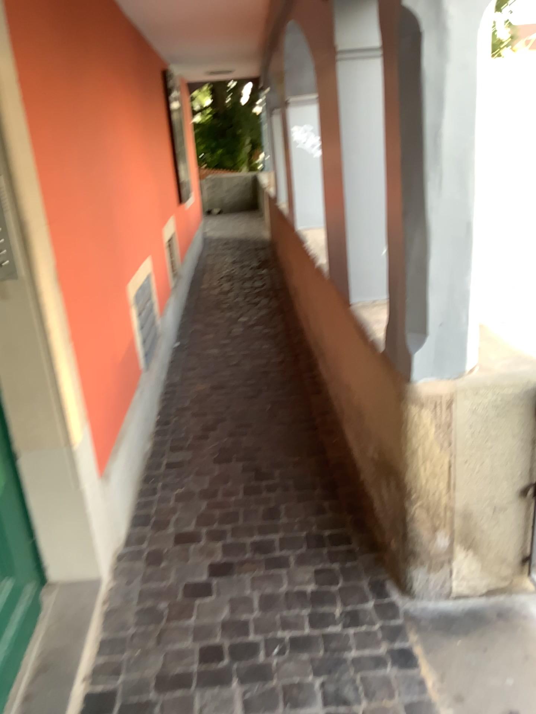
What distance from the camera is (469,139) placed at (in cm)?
148

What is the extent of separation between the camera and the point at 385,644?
176 cm

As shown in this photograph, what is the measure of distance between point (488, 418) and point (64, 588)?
4.87ft

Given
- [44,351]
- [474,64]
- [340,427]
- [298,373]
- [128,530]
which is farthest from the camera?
[298,373]

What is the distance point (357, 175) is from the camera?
7.64 feet

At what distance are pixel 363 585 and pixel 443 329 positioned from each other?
3.07 ft

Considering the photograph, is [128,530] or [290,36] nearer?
[128,530]

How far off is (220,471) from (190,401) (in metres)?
0.80

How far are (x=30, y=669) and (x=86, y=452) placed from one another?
2.11ft

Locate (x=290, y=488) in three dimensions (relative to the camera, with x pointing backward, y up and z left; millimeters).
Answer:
(-2562, -577, -92)

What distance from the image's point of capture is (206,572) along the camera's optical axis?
2094 millimetres

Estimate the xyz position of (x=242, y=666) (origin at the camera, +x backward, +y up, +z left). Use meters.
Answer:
(-1.70, -0.90, 0.08)

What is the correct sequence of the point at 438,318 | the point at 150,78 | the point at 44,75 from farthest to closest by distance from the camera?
the point at 150,78 → the point at 44,75 → the point at 438,318

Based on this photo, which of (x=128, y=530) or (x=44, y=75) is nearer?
(x=44, y=75)

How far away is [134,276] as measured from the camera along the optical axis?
335 centimetres

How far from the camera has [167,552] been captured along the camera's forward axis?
2207 mm

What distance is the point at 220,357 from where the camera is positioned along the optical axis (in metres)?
4.10

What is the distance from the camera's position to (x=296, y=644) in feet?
5.81

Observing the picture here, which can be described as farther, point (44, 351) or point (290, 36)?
point (290, 36)

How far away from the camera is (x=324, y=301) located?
3221 millimetres

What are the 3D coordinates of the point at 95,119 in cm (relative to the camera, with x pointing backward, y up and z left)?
(-265, 105, 78)

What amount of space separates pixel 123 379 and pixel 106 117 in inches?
50.8

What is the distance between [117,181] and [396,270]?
1.94 metres
